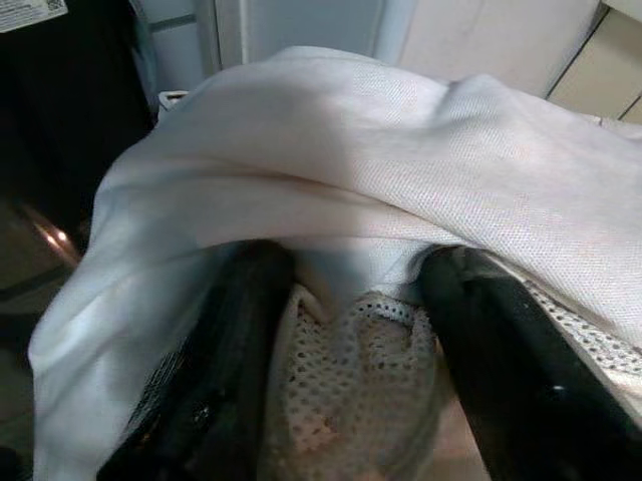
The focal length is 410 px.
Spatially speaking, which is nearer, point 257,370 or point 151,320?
point 257,370

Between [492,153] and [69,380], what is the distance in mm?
122

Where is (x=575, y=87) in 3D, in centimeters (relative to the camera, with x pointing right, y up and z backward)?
(20.4, 11.8, -32.0)

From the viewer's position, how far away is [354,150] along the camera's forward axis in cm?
9.6

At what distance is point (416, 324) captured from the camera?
8.8 cm

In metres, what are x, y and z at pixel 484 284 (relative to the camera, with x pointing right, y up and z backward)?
(0.031, -0.009, -0.076)

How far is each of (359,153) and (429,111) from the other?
2.9 cm

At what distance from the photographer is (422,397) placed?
0.256ft

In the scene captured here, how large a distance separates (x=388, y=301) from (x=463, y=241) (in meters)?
0.021

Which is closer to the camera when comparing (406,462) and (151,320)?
(406,462)

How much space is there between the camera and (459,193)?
0.090m

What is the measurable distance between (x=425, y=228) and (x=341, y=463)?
0.050m

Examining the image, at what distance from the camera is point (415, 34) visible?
188mm

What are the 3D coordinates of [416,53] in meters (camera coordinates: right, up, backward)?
(0.048, 0.090, -0.198)

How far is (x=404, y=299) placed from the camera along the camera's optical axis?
0.092m

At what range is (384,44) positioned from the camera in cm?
19.7

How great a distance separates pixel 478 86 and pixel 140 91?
337mm

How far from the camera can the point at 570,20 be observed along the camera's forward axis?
0.249 m

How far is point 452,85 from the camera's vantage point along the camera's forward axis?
4.76 inches

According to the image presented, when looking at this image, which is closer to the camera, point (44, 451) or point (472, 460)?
point (472, 460)

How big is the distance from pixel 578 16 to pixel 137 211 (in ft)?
0.933
